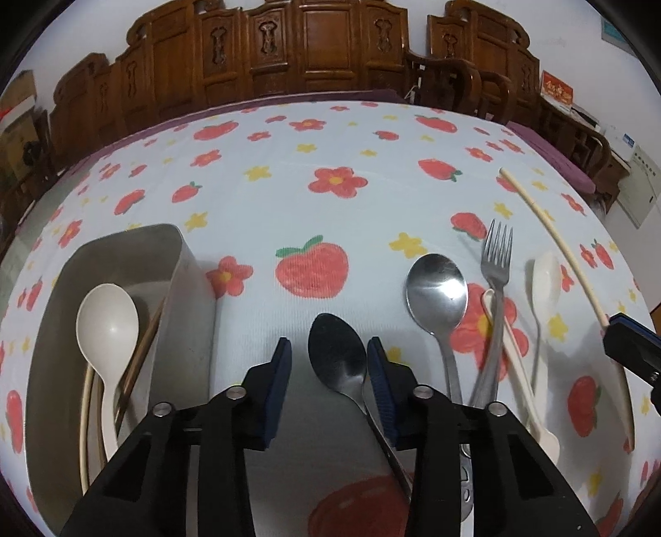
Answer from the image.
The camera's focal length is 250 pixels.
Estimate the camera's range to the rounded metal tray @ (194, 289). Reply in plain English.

0.121 m from the camera.

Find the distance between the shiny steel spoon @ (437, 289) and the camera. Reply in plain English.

I'd estimate 0.137 m.

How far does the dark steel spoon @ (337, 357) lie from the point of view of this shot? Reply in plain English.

Somewhere near 0.124 m.

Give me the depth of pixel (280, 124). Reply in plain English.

Roughly 0.333 m from the viewpoint.

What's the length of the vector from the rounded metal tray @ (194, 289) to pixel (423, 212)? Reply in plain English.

Estimated: 0.188 m.

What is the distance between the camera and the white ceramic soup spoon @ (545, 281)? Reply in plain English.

Roughly 0.153 m from the viewpoint.

